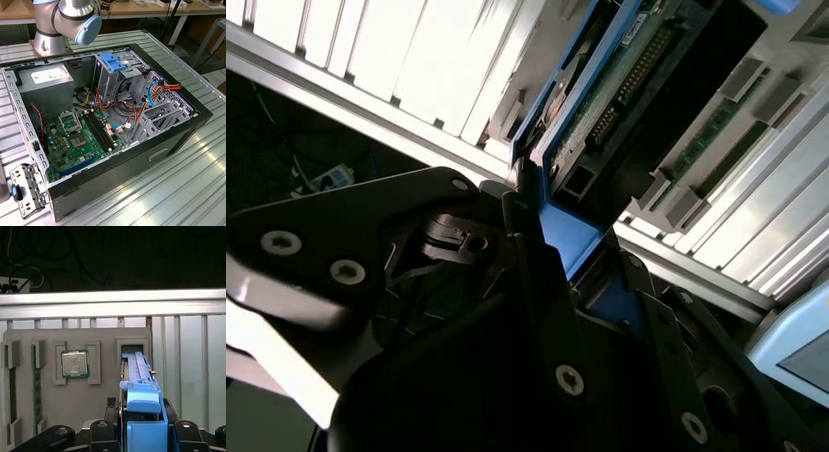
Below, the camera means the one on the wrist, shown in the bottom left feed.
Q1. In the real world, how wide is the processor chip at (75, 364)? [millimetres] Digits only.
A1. 35

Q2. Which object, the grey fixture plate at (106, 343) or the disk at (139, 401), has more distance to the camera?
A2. grey fixture plate

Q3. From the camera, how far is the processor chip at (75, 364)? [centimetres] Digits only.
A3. 32

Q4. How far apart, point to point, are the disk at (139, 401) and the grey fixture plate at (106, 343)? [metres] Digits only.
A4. 0.20

